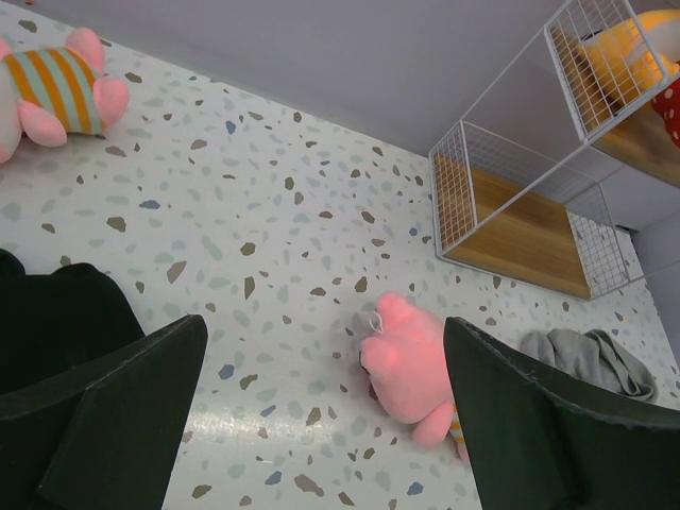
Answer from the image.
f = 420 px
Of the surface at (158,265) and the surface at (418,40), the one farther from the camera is the surface at (418,40).
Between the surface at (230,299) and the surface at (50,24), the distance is 0.387 metres.
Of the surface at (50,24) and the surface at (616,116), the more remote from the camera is the surface at (50,24).
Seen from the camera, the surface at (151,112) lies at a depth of 0.480 metres.
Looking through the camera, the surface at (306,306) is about 0.455 metres away.
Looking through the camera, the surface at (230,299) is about 0.421 metres away.
